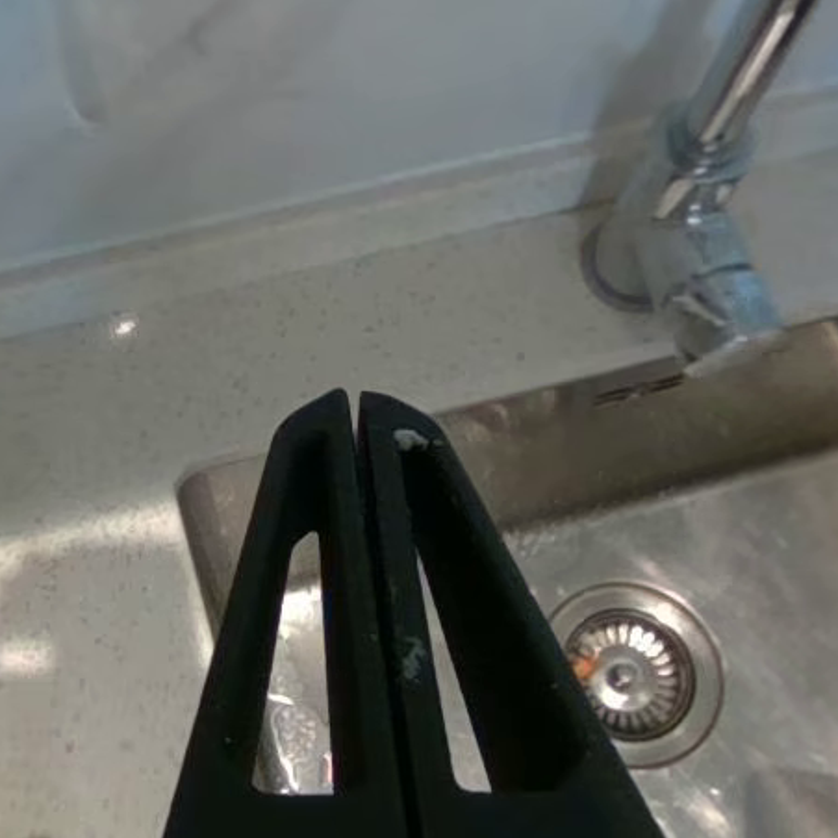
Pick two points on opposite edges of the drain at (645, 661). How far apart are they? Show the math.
Actual span: about 11.1 cm
Opposite edges: (607, 585), (690, 751)
Span in pixels = sqrt((690 - 607)^2 + (751 - 585)^2) = 186 px
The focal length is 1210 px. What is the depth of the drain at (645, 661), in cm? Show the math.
Distance from the camera = focal length * actual span / span in pixels = 1210 * 11.1 / 186 = 72.2 cm
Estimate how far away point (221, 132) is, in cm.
50.1
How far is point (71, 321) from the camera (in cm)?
59.0
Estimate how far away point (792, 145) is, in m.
0.62
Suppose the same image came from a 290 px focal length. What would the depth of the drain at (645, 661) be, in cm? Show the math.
Distance from the camera = focal length * actual span / span in pixels = 290 * 11.1 / 186 = 17.3 cm
